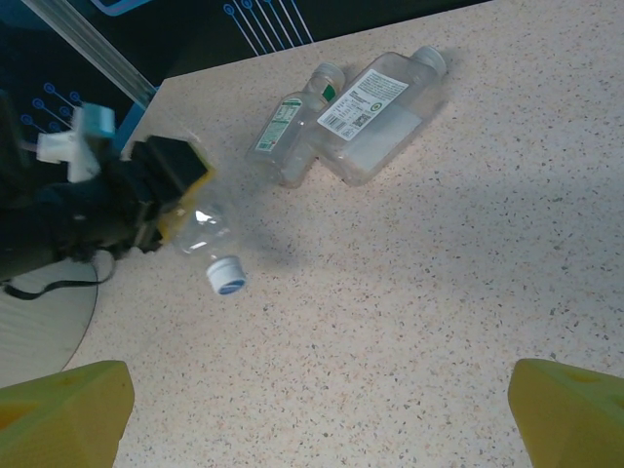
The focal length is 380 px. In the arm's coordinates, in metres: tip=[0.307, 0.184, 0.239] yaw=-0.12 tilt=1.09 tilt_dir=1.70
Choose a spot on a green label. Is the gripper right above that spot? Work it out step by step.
Green label: pixel (280, 124)
Going straight down, the gripper lands at: (461, 446)
Gap right in the picture ~ -0.118 m
Gap up in the picture ~ 0.322 m
Picture right, in the arm's axes = (cos(yaw), sin(yaw)) = (cos(-0.12), sin(-0.12)) = (0.993, -0.120)
Picture up, in the arm's axes = (-sin(yaw), cos(yaw)) = (0.120, 0.993)
Move = gap right * picture right + gap up * picture up = -0.118 * (0.993, -0.120) + 0.322 * (0.120, 0.993) = (-0.079, 0.334) m
New position = tip + move = (0.307, 0.184) + (-0.079, 0.334) = (0.228, 0.518) m
Length of the move = sqrt((-0.079)**2 + 0.334**2) = 0.343 m
Lined up (within 0.02 m)? 0.343 >= 0.02, so no
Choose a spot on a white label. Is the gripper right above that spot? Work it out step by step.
White label: pixel (375, 109)
Going straight down, the gripper lands at: (461, 446)
Gap right in the picture ~ -0.011 m
Gap up in the picture ~ 0.295 m
Picture right, in the arm's axes = (cos(yaw), sin(yaw)) = (cos(-0.12), sin(-0.12)) = (0.993, -0.120)
Picture up, in the arm's axes = (-sin(yaw), cos(yaw)) = (0.120, 0.993)
Move = gap right * picture right + gap up * picture up = -0.011 * (0.993, -0.120) + 0.295 * (0.120, 0.993) = (0.024, 0.294) m
New position = tip + move = (0.307, 0.184) + (0.024, 0.294) = (0.331, 0.478) m
Length of the move = sqrt(0.024**2 + 0.294**2) = 0.295 m
Lined up (within 0.02 m)? 0.295 >= 0.02, so no
